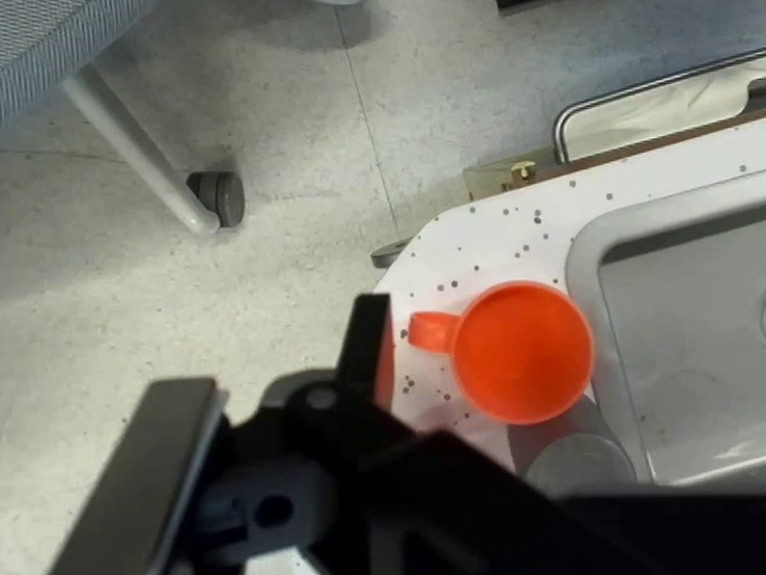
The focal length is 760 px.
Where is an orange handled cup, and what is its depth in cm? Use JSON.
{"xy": [525, 352], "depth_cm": 30.6}
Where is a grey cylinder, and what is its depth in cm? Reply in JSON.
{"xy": [579, 461], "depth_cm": 27.6}
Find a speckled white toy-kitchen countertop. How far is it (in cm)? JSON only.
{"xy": [486, 245], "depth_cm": 34.1}
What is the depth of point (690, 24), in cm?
89.3
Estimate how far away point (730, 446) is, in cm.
41.6
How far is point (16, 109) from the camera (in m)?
0.454
